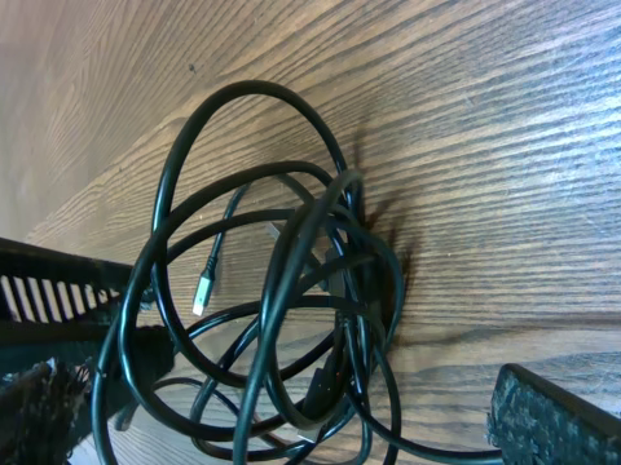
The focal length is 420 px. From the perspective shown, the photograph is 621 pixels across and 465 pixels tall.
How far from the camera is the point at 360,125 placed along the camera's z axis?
0.196m

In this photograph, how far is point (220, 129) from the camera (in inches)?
10.86

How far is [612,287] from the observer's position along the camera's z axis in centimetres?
13.5

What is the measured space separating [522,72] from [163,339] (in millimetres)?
150

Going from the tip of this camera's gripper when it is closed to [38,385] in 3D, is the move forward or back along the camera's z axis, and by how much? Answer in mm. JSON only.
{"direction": "back", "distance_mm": 19}

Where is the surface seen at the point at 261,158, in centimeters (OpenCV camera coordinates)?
(-2.9, -4.4, 24.9)

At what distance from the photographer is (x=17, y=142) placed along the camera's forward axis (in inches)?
29.34

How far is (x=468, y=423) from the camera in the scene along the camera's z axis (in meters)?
0.175

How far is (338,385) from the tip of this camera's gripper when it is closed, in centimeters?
8.5

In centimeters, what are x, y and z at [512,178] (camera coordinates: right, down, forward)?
(7.2, -1.9, 15.2)

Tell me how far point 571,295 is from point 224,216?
0.653ft

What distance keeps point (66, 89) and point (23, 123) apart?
0.892 feet

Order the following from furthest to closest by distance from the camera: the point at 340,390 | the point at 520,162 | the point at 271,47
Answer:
the point at 271,47 > the point at 340,390 > the point at 520,162

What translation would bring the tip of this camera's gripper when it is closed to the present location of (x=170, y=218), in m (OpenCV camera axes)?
(-0.038, -0.038, 0.031)

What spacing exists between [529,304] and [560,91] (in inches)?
2.87

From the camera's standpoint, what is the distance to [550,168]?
14.3cm

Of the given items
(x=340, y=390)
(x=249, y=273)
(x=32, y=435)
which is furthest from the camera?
(x=249, y=273)

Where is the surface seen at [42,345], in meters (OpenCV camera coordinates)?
(-0.072, 0.030, 0.109)

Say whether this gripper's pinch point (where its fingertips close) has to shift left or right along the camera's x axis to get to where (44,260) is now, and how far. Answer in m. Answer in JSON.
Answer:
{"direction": "left", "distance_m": 0.096}

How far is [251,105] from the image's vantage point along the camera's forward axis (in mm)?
250

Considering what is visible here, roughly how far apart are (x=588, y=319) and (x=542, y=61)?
86 millimetres

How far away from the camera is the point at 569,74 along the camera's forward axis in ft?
0.446

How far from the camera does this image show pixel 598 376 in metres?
0.141

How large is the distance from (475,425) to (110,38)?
0.426m

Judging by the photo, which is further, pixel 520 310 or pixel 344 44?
pixel 344 44
